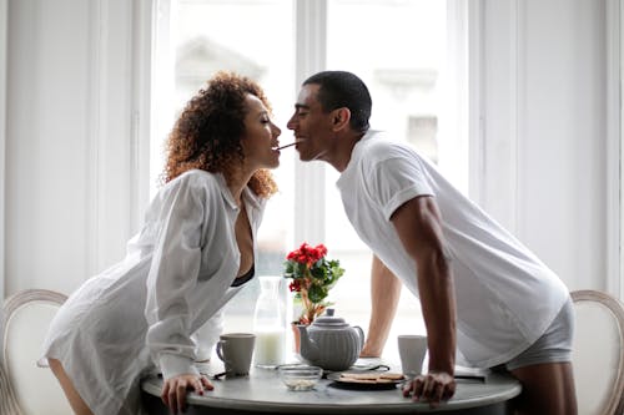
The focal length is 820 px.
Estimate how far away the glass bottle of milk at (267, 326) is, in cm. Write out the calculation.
Edges: (271, 276), (268, 366)
Physical size ≈ 25.4 cm
Size in pixels = √((271 - 268)² + (366 - 276)²) = 90 px
Distance from the camera = focal length × physical size / size in pixels = 820 × 25.4 / 90 = 231.4 cm
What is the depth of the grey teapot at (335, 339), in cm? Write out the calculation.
Edges: (299, 339), (364, 339)
Physical size ≈ 16.3 cm
Size in pixels = 364 - 299 = 65 px
Distance from the camera = focal length × physical size / size in pixels = 820 × 16.3 / 65 = 205.6 cm
